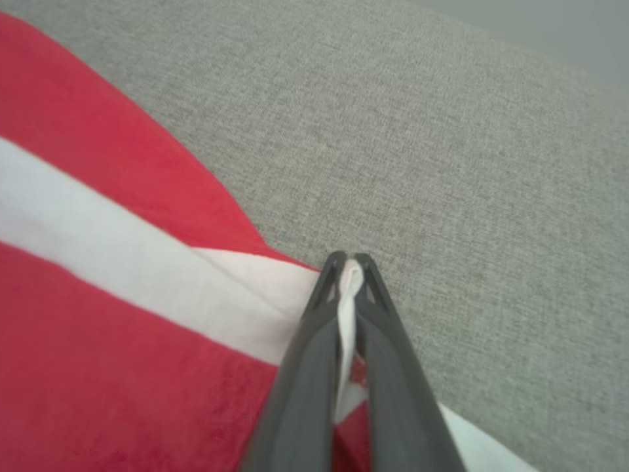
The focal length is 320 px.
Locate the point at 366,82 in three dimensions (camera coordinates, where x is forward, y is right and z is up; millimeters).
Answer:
(140, 23, 67)

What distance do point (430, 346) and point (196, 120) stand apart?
0.11 m

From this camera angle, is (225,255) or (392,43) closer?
(225,255)

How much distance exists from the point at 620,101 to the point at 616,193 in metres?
0.08

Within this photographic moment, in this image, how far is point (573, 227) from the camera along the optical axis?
0.385 ft

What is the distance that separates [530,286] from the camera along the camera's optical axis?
104mm

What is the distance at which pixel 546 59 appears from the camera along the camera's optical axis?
0.17m

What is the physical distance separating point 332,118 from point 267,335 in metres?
0.09

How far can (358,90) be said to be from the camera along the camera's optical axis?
0.14 metres

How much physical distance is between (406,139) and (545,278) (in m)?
0.07

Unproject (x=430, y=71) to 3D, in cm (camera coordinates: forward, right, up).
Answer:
(15.0, 5.6, 7.9)

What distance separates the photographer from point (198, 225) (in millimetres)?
100

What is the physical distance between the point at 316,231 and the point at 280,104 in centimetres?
5.7

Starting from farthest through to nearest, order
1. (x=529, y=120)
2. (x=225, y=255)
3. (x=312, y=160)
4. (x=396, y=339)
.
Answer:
(x=529, y=120)
(x=312, y=160)
(x=225, y=255)
(x=396, y=339)

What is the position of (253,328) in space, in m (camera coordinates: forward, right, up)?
(0.087, -0.016, -0.024)

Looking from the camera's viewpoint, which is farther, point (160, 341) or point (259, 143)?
point (259, 143)

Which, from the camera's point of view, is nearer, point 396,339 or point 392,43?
point 396,339

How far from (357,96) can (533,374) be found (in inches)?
4.71

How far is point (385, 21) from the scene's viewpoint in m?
0.17

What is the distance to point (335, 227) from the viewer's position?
0.350ft

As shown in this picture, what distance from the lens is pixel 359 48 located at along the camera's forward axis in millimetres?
151

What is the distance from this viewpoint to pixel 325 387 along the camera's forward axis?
0.06m

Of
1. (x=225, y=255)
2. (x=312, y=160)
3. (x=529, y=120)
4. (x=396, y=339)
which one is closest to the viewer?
(x=396, y=339)
